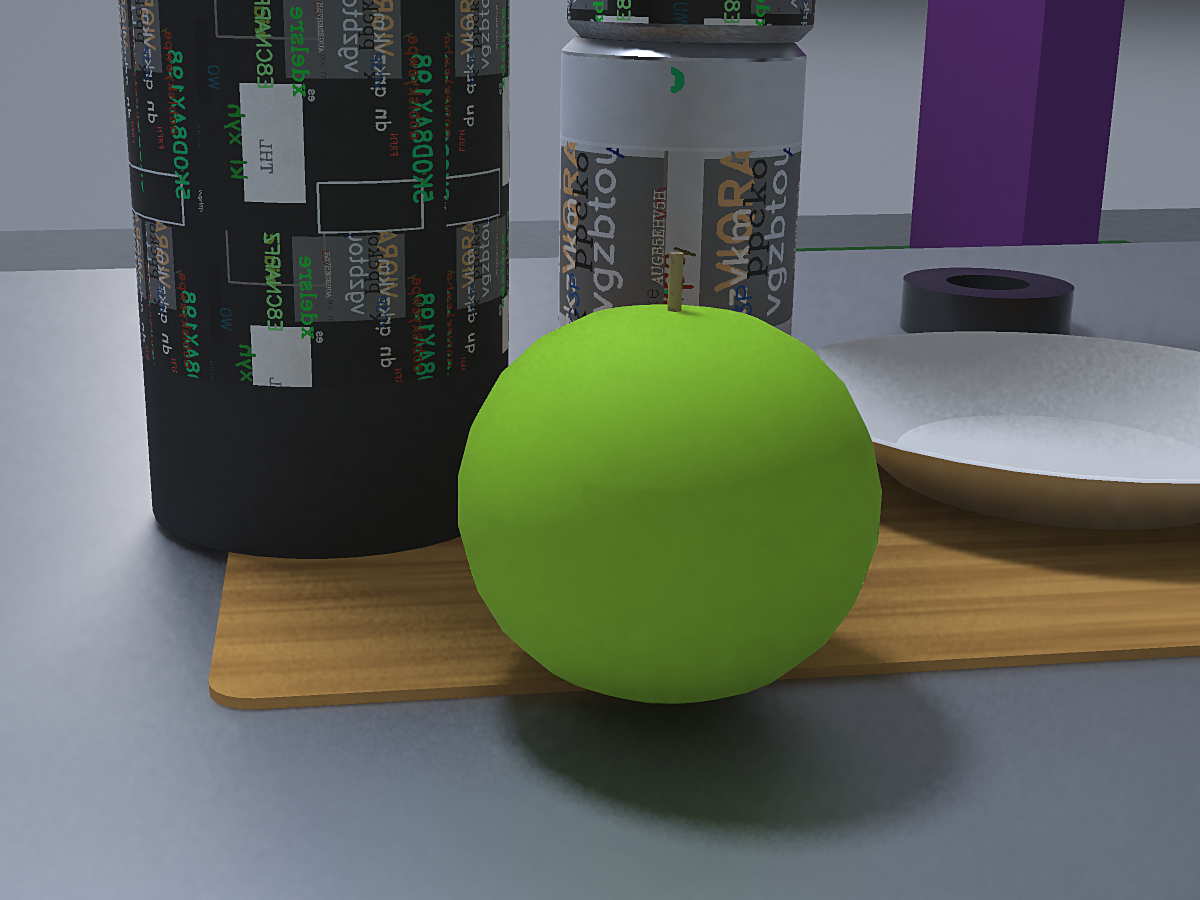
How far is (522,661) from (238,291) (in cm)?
10.4

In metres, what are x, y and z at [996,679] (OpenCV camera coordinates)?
(0.077, 0.044, 0.302)

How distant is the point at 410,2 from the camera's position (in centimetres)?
32.4

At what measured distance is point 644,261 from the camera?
0.456 metres

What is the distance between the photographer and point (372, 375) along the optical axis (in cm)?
34.2

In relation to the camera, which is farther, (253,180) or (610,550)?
(253,180)

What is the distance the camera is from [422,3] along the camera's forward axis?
0.326 meters

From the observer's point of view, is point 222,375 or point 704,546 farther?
point 222,375

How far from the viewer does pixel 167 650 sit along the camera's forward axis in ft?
1.010

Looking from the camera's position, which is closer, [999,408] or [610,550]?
[610,550]

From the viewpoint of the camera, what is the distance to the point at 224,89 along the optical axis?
324mm

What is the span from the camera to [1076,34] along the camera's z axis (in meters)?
1.907

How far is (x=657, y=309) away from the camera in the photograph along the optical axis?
0.275 m

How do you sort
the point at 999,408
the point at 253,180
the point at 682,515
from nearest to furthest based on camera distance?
1. the point at 682,515
2. the point at 253,180
3. the point at 999,408

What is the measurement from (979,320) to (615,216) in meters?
0.187

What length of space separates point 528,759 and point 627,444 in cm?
5.9

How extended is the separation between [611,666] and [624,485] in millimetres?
33

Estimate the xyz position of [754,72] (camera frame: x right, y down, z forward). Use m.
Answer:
(0.044, -0.107, 0.443)

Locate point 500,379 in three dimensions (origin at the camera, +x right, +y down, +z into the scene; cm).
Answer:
(-1.8, -1.2, 27.6)

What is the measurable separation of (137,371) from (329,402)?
8.12 inches

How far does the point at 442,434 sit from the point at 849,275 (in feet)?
1.333

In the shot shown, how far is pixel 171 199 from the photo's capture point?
0.338 metres

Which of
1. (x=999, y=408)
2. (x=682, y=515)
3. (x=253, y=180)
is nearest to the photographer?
(x=682, y=515)
